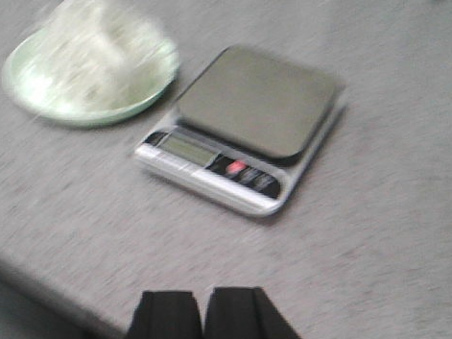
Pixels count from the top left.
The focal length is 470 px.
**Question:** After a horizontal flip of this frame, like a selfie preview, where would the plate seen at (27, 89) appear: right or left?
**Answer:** right

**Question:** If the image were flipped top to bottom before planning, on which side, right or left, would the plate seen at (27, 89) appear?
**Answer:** left

